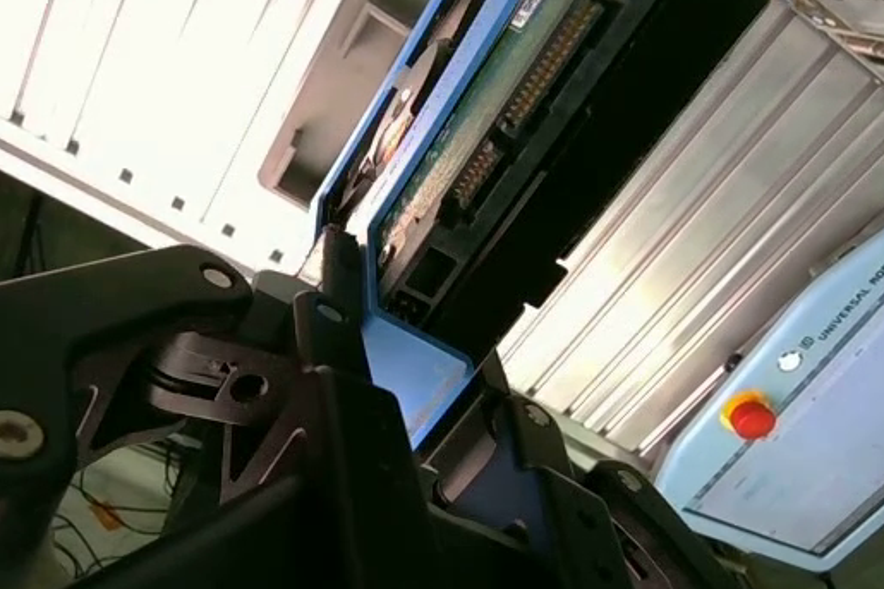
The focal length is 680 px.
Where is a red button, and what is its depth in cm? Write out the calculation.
Position in the image: (752, 419)
Edges: (737, 405), (768, 436)
Size in pixels = √((768 − 737)² + (436 − 405)²) = 44 px
Actual size ≈ 3.1 cm
Distance = focal length × actual size ÷ size in pixels = 680 × 3.1 ÷ 44 = 47.9 cm
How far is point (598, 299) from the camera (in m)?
0.518
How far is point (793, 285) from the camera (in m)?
0.506
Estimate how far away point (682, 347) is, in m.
0.538
